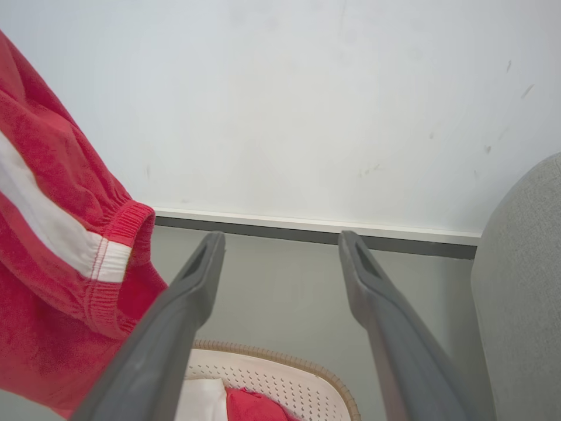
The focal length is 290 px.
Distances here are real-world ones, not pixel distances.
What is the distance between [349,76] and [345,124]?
7.8cm

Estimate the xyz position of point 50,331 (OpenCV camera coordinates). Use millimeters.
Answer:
(-154, 80, 183)

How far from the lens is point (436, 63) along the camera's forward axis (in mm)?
420

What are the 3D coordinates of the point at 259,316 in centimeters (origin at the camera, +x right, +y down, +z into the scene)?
(-4.3, 22.1, 58.0)

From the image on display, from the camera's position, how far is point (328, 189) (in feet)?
1.998

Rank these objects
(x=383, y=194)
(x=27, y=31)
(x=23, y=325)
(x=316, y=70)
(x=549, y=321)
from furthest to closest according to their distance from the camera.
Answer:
(x=27, y=31)
(x=383, y=194)
(x=316, y=70)
(x=549, y=321)
(x=23, y=325)

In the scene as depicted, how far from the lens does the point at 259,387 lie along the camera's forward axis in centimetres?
40.5

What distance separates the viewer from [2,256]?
157mm

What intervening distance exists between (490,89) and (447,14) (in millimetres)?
124

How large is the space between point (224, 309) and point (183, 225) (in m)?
0.335

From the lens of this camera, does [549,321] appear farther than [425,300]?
No

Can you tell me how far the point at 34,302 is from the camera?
6.96 inches

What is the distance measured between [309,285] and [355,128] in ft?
1.106

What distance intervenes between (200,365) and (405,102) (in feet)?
1.727

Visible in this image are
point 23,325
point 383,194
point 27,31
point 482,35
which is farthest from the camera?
point 27,31

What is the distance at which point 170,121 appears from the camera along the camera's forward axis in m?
0.655

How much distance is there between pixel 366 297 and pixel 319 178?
1.755 ft

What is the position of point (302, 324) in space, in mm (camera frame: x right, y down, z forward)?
(45, 226, 545)

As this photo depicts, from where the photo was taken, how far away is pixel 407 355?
6.0cm

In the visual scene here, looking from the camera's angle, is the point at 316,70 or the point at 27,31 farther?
the point at 27,31

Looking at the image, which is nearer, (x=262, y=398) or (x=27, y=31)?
(x=262, y=398)

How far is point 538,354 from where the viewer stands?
0.223m

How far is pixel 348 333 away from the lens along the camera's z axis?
0.510m
